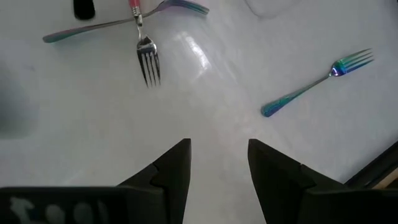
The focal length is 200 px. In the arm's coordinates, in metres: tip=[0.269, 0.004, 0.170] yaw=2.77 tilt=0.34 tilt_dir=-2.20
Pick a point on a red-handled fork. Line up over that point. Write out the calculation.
Red-handled fork: pixel (147, 62)
Where the gripper would land: (197, 121)
Error right in the picture ≈ -0.068 m
Error up in the picture ≈ 0.080 m
Picture right, in the arm's axes = (cos(yaw), sin(yaw)) = (cos(2.77), sin(2.77)) = (-0.932, 0.363)
Picture up, in the arm's axes = (-sin(yaw), cos(yaw)) = (-0.363, -0.932)
Move = error right × picture right + error up × picture up = -0.068 × (-0.932, 0.363) + 0.080 × (-0.363, -0.932) = (0.034, -0.099) m
New position = tip + move = (0.269, 0.004) + (0.034, -0.099) = (0.303, -0.095) m
Length of the move = √(0.034² + (-0.099)²) = 0.105 m
Lined up before the move (within 0.02 m)? 0.105 ≥ 0.02, so no
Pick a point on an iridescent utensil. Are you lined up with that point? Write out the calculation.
Iridescent utensil: pixel (94, 28)
Where the gripper would land: (197, 121)
Error right in the picture ≈ -0.136 m
Error up in the picture ≈ 0.122 m
Picture right, in the arm's axes = (cos(yaw), sin(yaw)) = (cos(2.77), sin(2.77)) = (-0.932, 0.363)
Picture up, in the arm's axes = (-sin(yaw), cos(yaw)) = (-0.363, -0.932)
Move = error right × picture right + error up × picture up = -0.136 × (-0.932, 0.363) + 0.122 × (-0.363, -0.932) = (0.082, -0.163) m
New position = tip + move = (0.269, 0.004) + (0.082, -0.163) = (0.351, -0.159) m
Length of the move = √(0.082² + (-0.163)²) = 0.182 m
Lined up (within 0.02 m)? 0.182 ≥ 0.02, so no
